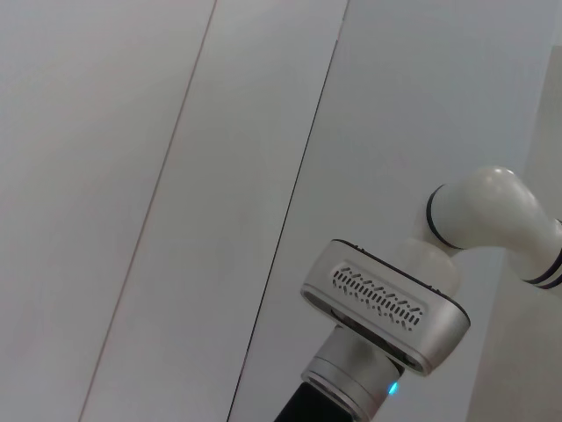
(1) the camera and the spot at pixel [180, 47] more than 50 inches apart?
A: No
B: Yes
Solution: A
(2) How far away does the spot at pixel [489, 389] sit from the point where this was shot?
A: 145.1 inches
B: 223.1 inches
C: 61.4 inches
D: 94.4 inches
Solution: C
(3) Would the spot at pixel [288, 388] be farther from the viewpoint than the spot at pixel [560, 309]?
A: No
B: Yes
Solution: A
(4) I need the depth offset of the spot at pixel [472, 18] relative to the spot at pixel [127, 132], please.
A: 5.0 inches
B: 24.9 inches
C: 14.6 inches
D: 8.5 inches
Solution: C
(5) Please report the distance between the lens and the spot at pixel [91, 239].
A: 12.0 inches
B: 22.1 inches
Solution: B
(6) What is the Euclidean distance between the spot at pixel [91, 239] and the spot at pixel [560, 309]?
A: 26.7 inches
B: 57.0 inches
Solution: B
